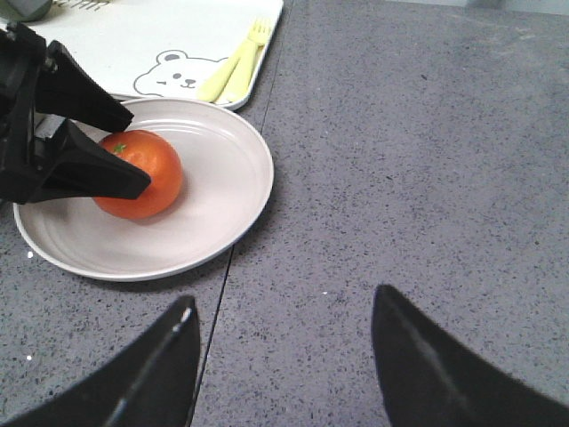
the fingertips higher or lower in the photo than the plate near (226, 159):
lower
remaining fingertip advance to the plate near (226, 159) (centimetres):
28.5
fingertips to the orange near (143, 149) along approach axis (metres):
0.227
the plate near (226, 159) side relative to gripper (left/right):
left
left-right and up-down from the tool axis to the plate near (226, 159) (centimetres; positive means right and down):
(-5.2, 3.0)
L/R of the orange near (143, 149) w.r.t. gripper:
left
